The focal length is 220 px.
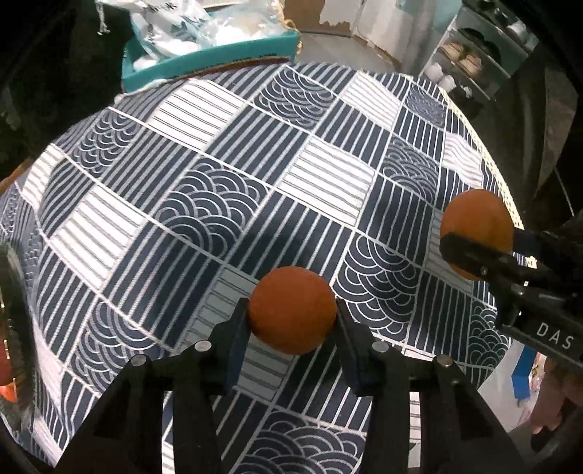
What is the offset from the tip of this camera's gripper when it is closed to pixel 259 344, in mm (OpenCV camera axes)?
(-20, 31, 7)

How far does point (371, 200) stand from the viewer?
189 mm

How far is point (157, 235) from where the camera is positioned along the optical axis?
0.147m

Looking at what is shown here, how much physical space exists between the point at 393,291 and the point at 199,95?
25.5 cm

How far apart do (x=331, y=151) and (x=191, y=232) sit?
145mm

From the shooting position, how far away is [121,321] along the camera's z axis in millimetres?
120

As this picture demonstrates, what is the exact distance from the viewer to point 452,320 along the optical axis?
156 millimetres

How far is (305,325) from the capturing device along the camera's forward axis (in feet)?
0.300

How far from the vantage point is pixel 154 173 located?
0.523 ft

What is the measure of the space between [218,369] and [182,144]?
186 millimetres

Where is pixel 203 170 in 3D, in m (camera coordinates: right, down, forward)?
(-0.072, -0.063, 0.170)

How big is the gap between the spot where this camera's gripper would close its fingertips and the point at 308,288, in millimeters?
38

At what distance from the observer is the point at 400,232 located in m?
0.183

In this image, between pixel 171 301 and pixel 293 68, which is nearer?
pixel 171 301

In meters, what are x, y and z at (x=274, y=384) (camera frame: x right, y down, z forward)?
(-0.010, 0.090, 0.126)

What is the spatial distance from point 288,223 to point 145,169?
13.5cm

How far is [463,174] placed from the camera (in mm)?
214

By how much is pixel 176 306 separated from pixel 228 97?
7.78 inches

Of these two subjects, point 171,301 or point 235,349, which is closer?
point 235,349

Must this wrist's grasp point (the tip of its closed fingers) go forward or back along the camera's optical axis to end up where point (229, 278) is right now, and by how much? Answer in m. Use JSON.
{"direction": "forward", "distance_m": 0.020}

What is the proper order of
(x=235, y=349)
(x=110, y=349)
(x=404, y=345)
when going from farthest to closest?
(x=404, y=345), (x=110, y=349), (x=235, y=349)

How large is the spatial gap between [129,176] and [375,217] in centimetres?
22.1

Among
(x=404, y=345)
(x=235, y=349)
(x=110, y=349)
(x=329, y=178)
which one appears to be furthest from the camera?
(x=329, y=178)

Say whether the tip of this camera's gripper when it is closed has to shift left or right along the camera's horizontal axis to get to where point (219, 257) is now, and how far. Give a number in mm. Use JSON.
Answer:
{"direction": "left", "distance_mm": 50}

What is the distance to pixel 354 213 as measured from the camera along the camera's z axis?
18.3 cm

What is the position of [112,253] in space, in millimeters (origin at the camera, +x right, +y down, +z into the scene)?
(-137, 6, 132)

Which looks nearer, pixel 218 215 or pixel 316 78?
pixel 218 215
